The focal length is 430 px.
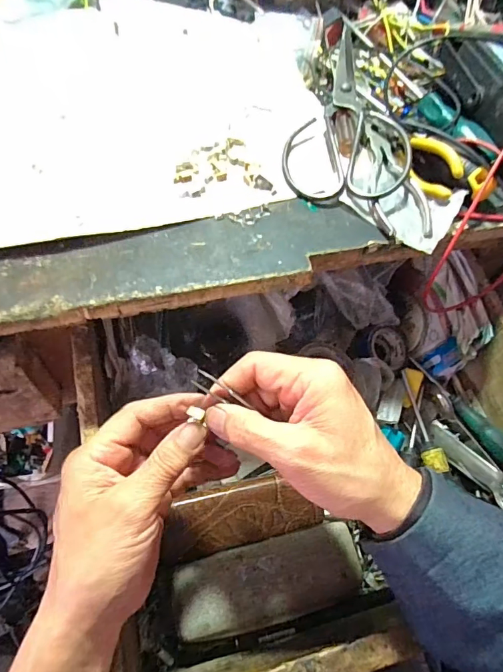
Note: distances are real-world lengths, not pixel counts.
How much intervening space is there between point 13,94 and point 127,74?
0.104m

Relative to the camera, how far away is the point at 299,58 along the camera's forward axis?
42.1 centimetres

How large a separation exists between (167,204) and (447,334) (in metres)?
0.301

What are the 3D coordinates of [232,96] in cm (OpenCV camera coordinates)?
(-1.8, -22.3, 40.2)

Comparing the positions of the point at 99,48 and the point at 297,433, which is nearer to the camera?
the point at 297,433

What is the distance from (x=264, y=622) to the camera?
1.088 ft

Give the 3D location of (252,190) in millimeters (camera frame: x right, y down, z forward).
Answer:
(1, -117, 348)

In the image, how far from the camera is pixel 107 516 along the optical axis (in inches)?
9.50

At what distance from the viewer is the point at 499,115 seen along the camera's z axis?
0.356 metres

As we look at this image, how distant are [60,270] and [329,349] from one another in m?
0.264

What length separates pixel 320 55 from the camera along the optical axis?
42.4 centimetres

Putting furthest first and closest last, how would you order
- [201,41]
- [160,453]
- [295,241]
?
[201,41] > [295,241] > [160,453]

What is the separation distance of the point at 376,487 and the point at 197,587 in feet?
0.605

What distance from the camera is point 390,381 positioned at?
0.429m

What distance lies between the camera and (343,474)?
0.775 ft

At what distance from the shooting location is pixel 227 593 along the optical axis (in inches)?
13.19

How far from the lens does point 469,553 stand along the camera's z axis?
23.6 centimetres

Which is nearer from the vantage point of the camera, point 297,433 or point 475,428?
point 297,433

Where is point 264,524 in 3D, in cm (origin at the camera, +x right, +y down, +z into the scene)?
(1.1, 16.4, 37.6)

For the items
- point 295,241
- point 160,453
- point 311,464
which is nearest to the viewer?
point 311,464

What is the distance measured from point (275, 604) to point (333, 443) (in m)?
0.178

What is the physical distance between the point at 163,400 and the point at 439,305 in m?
0.312

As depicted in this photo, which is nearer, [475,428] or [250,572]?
[250,572]
